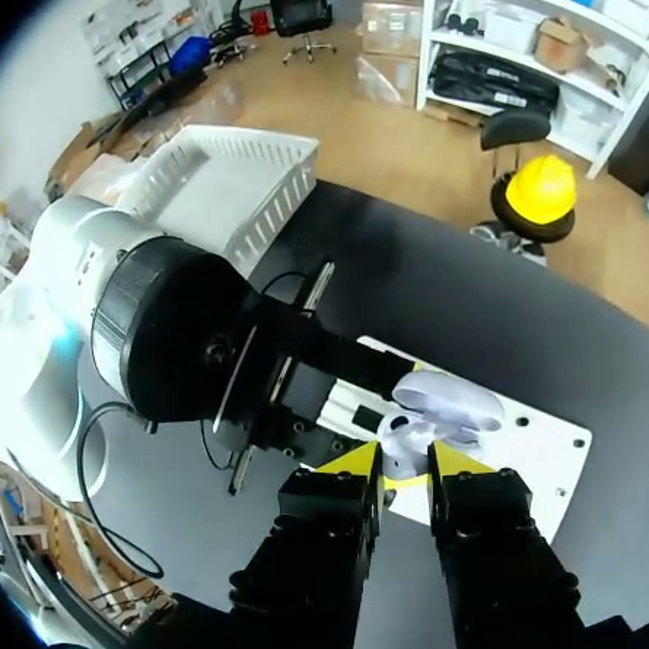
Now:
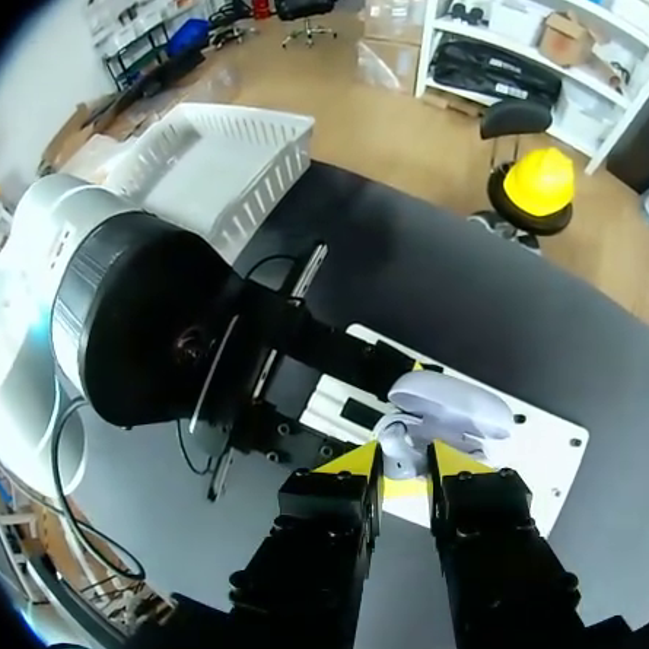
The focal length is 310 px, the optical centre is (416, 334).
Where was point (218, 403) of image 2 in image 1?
[239, 404]
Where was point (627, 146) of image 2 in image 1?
[627, 148]
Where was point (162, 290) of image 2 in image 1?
[197, 307]
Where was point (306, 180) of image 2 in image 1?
[313, 199]
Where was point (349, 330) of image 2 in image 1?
[359, 340]
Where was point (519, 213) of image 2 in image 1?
[523, 222]
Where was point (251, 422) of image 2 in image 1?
[269, 420]
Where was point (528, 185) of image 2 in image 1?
[530, 194]
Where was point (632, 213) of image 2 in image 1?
[635, 215]
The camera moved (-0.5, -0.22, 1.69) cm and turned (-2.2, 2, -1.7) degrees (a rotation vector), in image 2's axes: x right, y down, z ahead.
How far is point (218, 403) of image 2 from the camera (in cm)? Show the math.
Same point in image 1: (239, 404)
Lens distortion: too large to triangulate
Depth by eye ≈ 10.4 cm
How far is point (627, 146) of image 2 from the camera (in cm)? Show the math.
Same point in image 1: (627, 148)
Lens distortion: too large to triangulate
Depth by eye ≈ 126.7 cm
